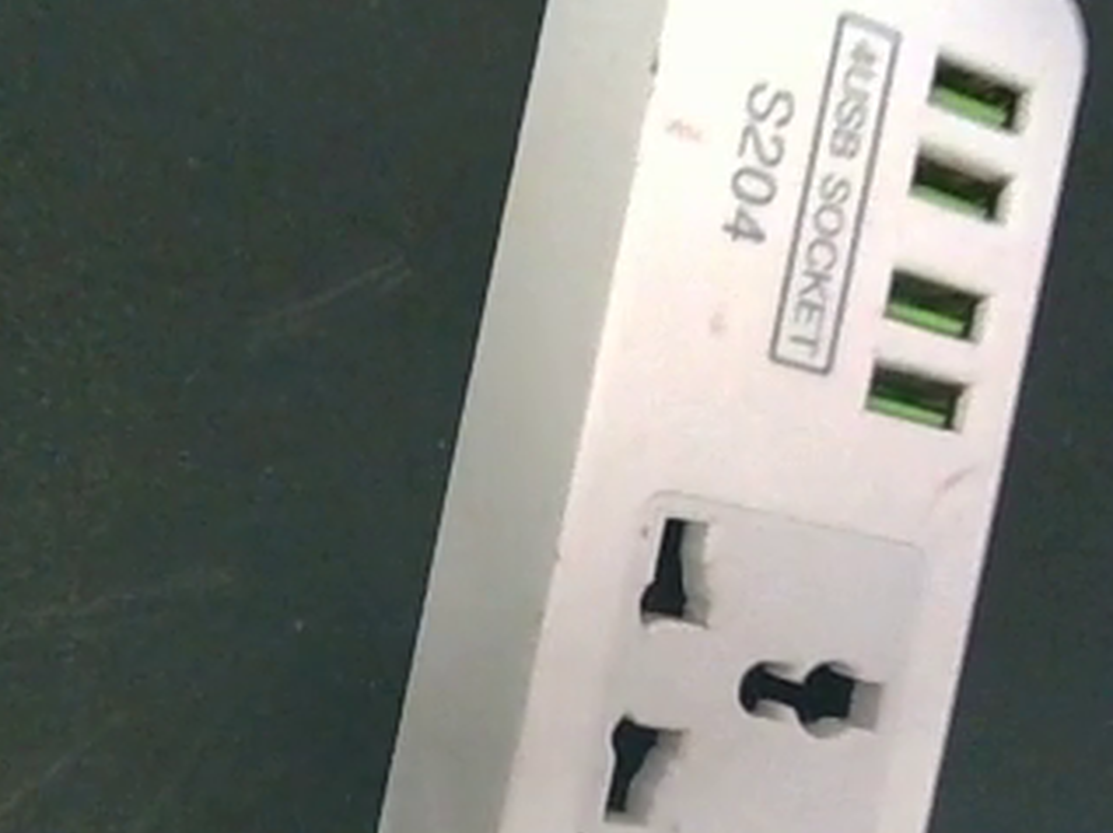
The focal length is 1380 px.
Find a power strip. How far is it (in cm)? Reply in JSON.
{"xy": [799, 127], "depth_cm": 13.0}
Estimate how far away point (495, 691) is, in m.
0.133
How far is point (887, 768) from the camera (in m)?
0.142
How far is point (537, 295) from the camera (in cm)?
14.0
